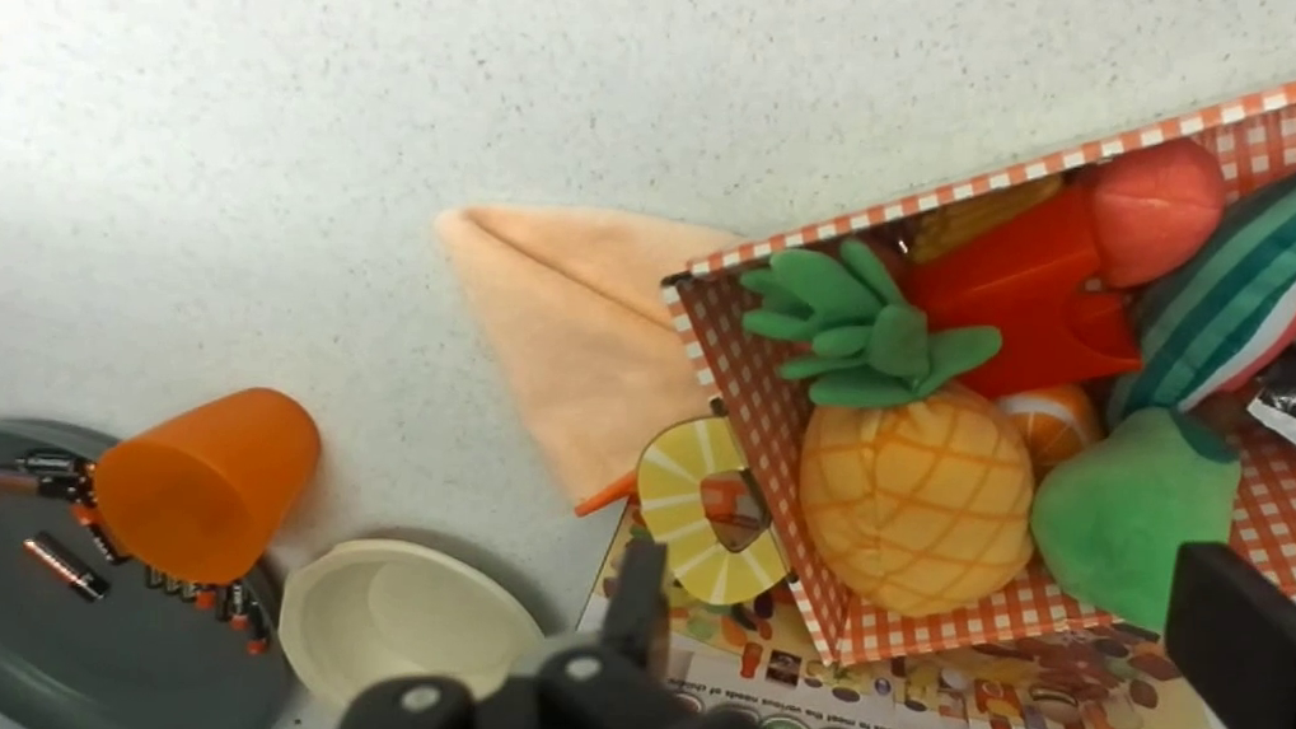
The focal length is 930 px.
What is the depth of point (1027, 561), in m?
0.360
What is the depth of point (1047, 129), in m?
0.359
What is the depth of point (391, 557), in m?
0.491
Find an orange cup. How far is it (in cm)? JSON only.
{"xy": [199, 481], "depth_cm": 41.8}
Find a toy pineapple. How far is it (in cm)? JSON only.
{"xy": [916, 472], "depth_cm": 32.4}
